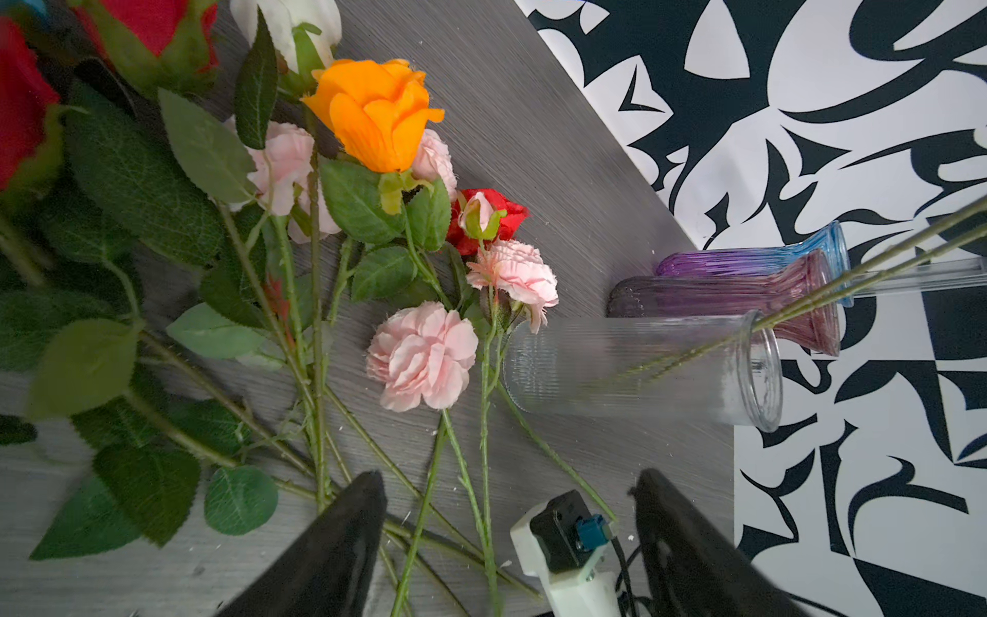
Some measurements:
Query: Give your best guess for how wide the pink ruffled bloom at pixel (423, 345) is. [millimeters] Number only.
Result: 67
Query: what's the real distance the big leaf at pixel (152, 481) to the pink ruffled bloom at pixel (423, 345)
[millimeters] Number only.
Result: 120
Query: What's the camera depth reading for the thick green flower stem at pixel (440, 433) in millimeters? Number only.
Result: 274
